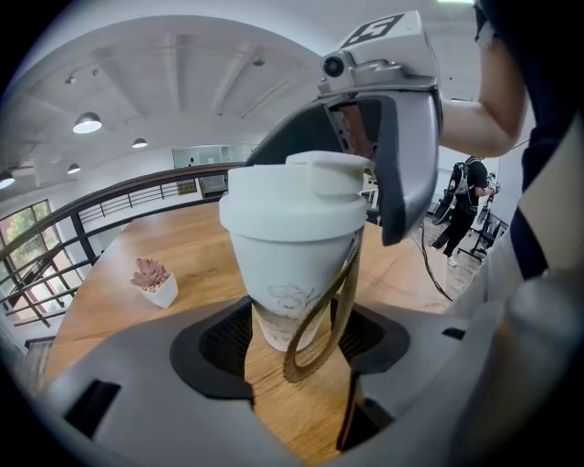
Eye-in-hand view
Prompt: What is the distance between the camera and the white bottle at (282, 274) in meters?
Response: 0.06 m

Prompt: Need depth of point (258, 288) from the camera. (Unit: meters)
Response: 0.07 m

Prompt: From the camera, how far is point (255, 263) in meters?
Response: 0.06 m

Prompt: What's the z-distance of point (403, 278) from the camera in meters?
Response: 0.25 m

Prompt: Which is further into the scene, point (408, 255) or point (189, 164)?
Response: point (189, 164)

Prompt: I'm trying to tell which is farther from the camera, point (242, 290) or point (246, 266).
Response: point (242, 290)

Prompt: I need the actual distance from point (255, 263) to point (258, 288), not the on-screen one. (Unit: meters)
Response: 0.02 m

